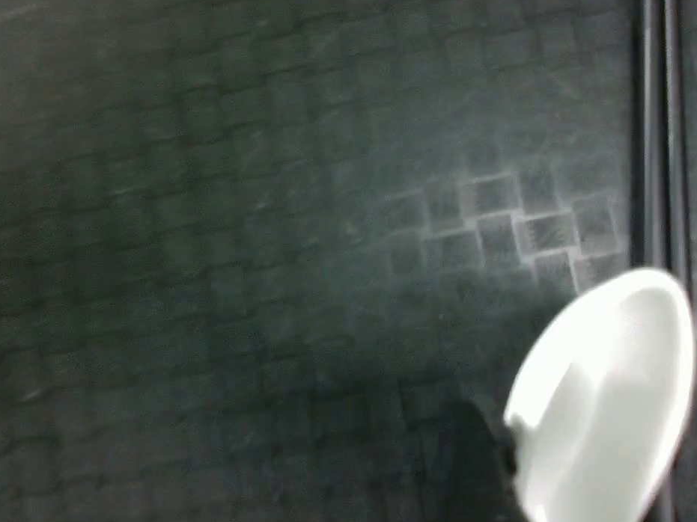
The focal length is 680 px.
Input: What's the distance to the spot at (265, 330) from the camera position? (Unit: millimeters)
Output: The camera is 189 millimeters from the spot at (265, 330).
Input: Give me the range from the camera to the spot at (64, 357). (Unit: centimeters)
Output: It's about 19.3 centimeters away.
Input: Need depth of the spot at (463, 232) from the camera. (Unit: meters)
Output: The spot at (463, 232) sits about 0.189 meters away.
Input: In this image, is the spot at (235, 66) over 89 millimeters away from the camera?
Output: yes
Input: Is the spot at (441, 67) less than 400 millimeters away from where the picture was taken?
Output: yes
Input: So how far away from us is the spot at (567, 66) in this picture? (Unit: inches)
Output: About 7.7 inches.
